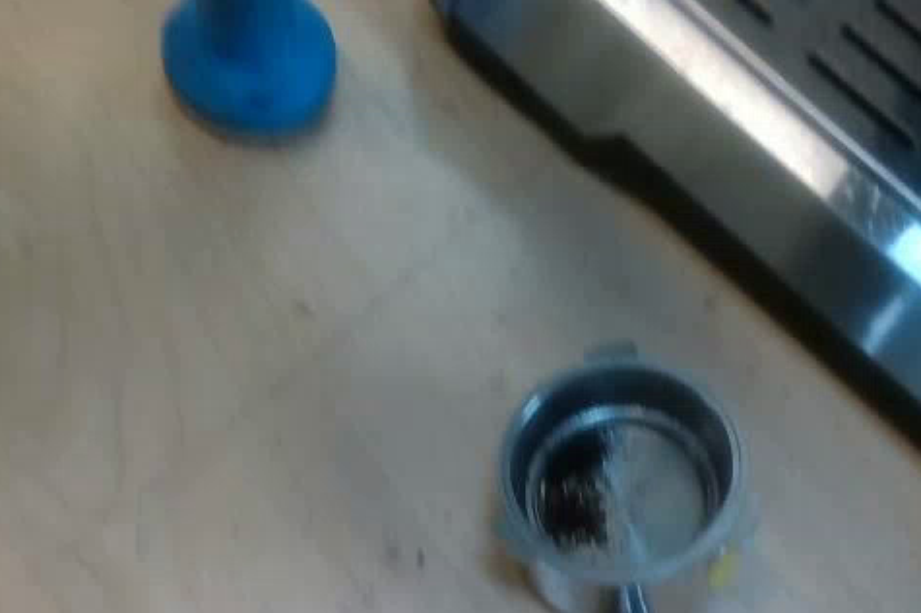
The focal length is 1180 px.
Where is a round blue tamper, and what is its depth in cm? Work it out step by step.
Location: (249, 64)
Edges: (163, 70), (336, 70)
Apparent span = 336 - 163 = 173 px
True span ≈ 4.9 cm
Distance from the camera = focal length · true span / apparent span = 1180 · 4.9 / 173 = 33.4 cm
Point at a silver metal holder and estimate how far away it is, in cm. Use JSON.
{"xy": [720, 462], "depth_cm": 30.2}
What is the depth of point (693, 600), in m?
0.31
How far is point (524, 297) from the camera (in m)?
0.34
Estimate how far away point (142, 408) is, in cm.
31.5
